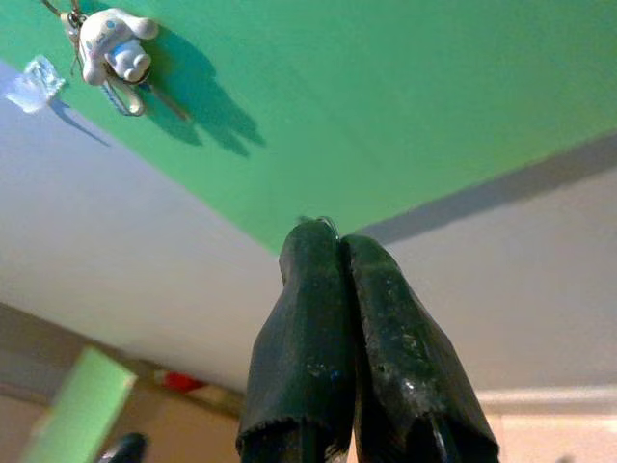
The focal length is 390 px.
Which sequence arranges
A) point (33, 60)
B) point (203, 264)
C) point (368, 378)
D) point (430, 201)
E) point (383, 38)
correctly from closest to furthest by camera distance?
point (368, 378) < point (383, 38) < point (33, 60) < point (430, 201) < point (203, 264)

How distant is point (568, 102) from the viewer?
0.680ft

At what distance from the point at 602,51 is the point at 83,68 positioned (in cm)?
27.5

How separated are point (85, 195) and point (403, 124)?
295 mm

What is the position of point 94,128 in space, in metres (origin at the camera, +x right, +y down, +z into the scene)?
(-0.157, -0.071, 0.282)

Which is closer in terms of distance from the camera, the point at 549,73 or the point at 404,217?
the point at 549,73

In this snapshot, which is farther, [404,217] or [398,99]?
[404,217]

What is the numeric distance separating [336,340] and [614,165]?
27.6 cm

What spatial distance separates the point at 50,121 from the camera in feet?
0.93

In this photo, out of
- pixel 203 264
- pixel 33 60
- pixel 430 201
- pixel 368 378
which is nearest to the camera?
pixel 368 378

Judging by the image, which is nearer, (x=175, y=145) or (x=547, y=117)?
(x=547, y=117)

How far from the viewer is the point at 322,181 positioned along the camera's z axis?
0.28m

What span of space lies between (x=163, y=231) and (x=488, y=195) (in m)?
0.30

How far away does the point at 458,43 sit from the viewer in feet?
0.63

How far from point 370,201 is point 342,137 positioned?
62mm

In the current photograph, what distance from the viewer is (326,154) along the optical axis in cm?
26.1

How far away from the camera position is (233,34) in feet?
0.67

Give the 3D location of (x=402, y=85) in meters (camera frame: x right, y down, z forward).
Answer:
(0.051, -0.077, 0.213)

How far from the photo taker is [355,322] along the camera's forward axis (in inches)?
2.58

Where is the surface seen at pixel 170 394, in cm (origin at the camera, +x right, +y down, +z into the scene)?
(-30.7, 37.2, 85.3)

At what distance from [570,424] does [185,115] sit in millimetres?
799

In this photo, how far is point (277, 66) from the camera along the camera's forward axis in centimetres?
21.6

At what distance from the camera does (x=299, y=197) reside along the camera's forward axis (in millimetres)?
298
